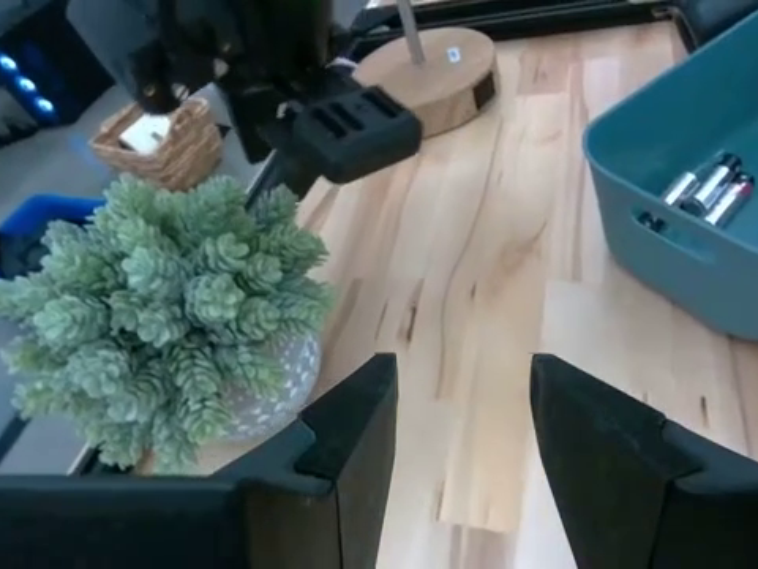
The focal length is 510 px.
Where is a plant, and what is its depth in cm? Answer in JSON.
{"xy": [157, 305], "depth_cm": 20.3}
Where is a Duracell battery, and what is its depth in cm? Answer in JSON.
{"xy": [701, 199], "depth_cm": 30.9}
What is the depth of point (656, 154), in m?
0.315
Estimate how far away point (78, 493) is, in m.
0.035
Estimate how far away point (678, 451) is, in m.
0.064
